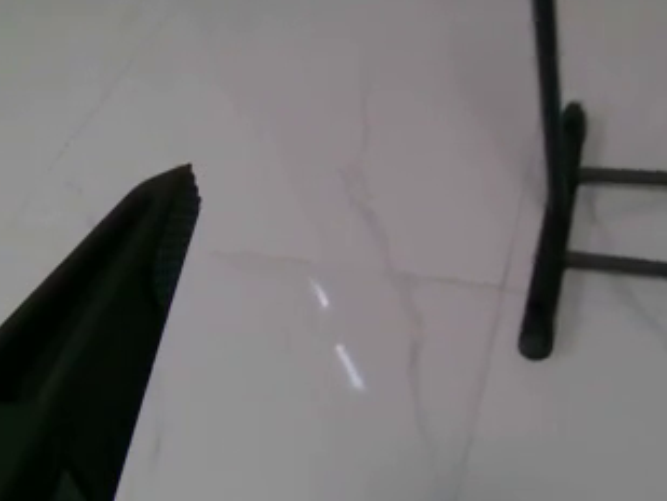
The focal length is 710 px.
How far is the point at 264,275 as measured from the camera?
3.208 feet

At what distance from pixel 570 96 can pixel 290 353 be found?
1.844ft

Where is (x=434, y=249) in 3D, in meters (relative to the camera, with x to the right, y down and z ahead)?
(0.136, -0.002, 0.933)

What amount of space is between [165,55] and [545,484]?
100.1 centimetres

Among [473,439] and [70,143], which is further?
[70,143]

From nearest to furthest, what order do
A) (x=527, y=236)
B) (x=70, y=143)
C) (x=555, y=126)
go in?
(x=555, y=126) → (x=527, y=236) → (x=70, y=143)

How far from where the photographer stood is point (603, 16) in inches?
43.87

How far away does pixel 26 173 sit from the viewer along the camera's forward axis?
121.4cm

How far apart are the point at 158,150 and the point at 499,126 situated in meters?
0.550

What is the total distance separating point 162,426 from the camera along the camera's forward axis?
883mm

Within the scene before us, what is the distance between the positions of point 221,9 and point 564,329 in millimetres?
927

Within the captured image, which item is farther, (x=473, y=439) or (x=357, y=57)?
(x=357, y=57)

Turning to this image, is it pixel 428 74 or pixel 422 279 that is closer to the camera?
pixel 422 279

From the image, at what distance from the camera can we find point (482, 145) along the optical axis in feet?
3.334

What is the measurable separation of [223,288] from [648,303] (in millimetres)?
548

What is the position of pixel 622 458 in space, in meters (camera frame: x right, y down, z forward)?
(0.303, 0.218, 0.724)

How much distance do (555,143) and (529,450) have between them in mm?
341

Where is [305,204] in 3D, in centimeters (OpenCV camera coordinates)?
(-3.8, -6.8, 103.3)

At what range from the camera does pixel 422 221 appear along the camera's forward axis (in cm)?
96.5

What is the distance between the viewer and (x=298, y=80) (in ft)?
3.919

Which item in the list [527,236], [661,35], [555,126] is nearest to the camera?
[555,126]

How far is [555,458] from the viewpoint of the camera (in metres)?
0.743

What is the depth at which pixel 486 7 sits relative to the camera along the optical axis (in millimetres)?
1199
